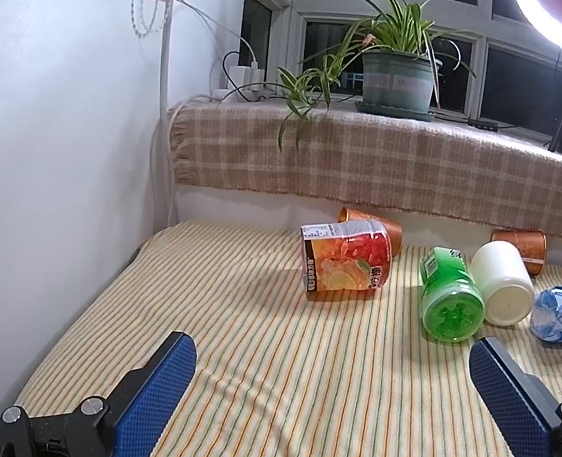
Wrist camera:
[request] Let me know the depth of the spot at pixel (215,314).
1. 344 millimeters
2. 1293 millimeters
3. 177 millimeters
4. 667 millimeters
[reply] 1
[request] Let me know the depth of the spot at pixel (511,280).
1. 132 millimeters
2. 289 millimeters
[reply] 2
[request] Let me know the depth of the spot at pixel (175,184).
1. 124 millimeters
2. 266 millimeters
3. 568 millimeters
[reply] 3
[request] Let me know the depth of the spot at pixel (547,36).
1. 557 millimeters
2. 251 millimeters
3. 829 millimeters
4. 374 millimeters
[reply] 4
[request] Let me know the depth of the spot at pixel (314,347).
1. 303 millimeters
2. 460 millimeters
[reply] 1
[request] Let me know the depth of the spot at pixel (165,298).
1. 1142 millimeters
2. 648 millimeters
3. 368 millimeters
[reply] 3
